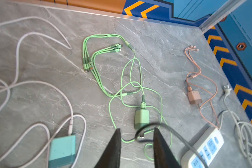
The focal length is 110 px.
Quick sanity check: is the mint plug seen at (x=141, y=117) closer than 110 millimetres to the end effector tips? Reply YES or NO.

NO.

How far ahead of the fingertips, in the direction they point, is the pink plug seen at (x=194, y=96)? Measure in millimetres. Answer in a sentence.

In the gripper's forward direction, the gap from the tips to the pink plug seen at (x=194, y=96) measures 264 millimetres.

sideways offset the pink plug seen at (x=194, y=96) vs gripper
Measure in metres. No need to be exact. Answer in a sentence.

To line the gripper up with the pink plug seen at (x=194, y=96), it needs to move 0.21 metres to the right.

